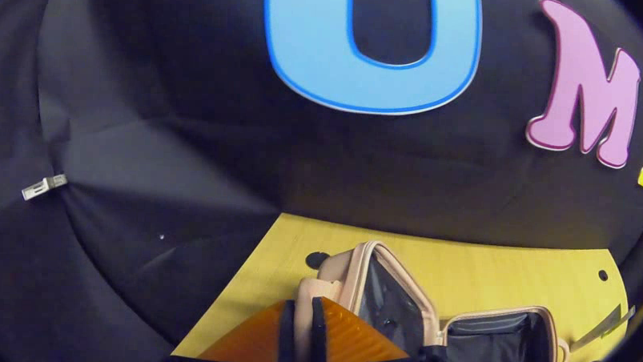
Query: Are the camera and point (239, 76) separated by more than 50 centimeters? (Y/N)
Result: N.
Query: How much more depth does point (131, 144) have than point (354, 81)?
Result: The gap is 8 centimeters.
Query: What's the depth to point (448, 278)?
Result: Its depth is about 46 centimeters.
Query: Tell me if point (235, 120) is nearer to the camera than 70 centimeters. (Y/N)
Result: Y.
Query: Distance from camera: which is greater, point (221, 127) or point (305, 190)?
Result: Point (305, 190), it's more distant.
Query: I need the actual distance from point (131, 144) to point (354, 81), not the on-screen one.
Result: roughly 43 centimeters
Query: Give an estimate of the distance between point (305, 190) and point (235, 120).
Result: Roughly 21 centimeters.
